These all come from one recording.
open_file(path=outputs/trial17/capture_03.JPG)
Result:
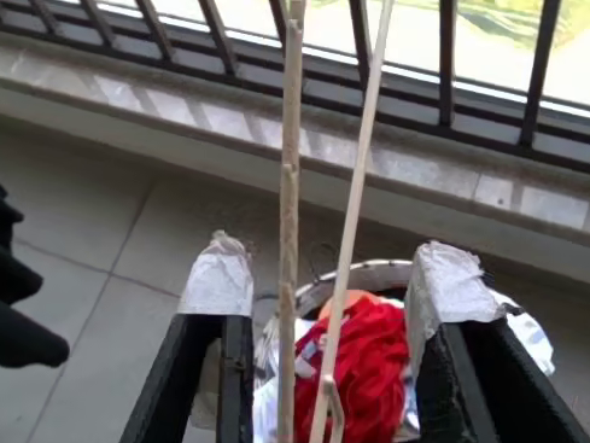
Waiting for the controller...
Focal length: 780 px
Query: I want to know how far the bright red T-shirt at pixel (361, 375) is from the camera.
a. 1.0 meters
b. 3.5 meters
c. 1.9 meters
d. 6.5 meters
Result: a
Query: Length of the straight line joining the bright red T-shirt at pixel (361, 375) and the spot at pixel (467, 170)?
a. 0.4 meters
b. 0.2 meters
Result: a
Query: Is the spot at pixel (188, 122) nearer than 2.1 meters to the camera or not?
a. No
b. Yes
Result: b
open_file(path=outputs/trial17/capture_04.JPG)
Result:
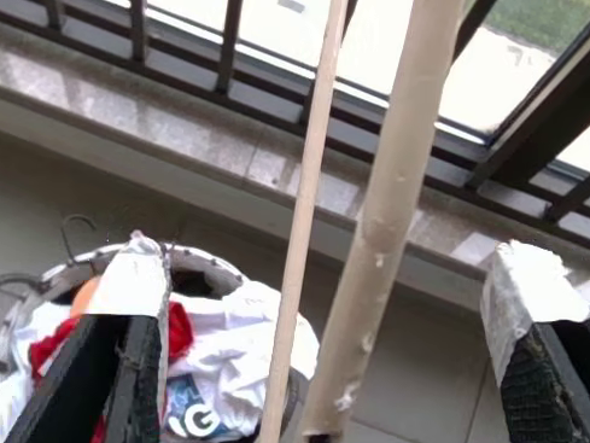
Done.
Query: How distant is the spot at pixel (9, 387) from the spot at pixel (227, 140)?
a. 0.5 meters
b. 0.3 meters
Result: a
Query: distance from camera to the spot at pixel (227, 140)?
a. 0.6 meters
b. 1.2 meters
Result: b
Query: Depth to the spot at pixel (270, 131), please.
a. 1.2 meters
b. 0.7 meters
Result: a
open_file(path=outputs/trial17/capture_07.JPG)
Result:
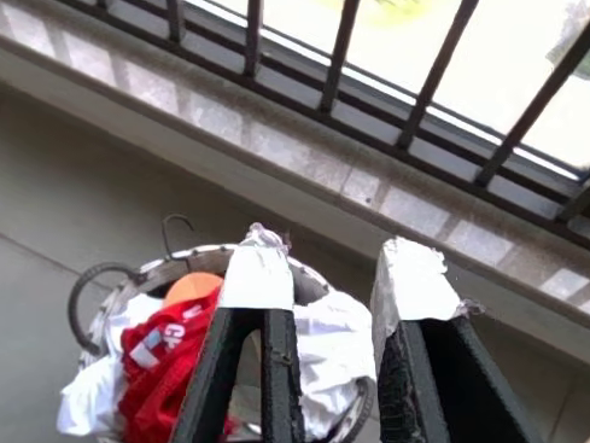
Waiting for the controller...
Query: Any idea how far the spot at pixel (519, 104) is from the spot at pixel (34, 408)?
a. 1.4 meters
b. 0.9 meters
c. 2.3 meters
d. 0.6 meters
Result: b
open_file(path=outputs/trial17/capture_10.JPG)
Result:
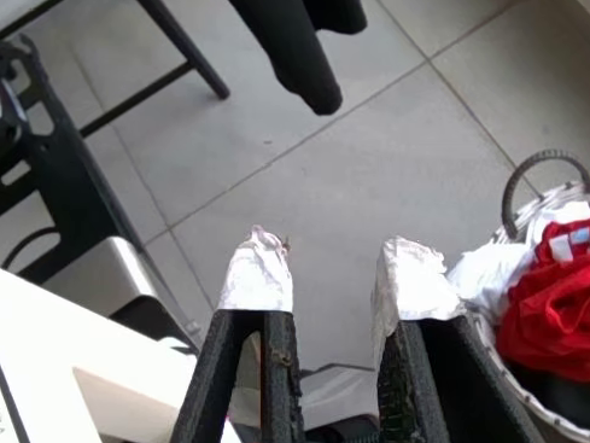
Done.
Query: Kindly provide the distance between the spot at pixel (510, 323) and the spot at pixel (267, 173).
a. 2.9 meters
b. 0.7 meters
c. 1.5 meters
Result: b
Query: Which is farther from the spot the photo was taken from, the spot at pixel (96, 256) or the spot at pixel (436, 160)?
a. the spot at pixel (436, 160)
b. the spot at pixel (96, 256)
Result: a
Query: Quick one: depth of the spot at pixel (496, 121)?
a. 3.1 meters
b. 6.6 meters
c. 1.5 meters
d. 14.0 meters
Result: c
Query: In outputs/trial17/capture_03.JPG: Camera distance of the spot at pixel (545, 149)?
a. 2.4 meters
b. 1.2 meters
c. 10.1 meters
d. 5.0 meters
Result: b
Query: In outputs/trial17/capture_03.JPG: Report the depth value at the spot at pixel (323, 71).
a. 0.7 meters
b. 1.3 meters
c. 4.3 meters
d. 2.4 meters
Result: b
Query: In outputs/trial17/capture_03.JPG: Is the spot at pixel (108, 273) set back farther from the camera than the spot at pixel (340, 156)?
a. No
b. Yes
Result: b
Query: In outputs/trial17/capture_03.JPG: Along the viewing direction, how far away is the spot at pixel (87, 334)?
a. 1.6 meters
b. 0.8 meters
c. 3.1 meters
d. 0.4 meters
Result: a
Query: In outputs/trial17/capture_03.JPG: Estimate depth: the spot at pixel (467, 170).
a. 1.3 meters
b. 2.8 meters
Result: a
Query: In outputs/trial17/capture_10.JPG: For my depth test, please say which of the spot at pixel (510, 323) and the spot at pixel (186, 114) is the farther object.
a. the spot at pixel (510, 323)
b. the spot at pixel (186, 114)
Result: b
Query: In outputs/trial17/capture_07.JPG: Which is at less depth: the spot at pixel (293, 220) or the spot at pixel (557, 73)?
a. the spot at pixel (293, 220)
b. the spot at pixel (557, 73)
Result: b
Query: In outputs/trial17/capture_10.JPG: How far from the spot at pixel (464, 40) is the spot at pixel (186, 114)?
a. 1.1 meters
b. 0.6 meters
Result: b
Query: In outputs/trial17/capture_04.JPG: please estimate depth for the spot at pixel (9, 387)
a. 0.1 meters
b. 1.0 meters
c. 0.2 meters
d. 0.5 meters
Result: b
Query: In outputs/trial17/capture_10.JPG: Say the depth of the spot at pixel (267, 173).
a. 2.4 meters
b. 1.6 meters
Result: b
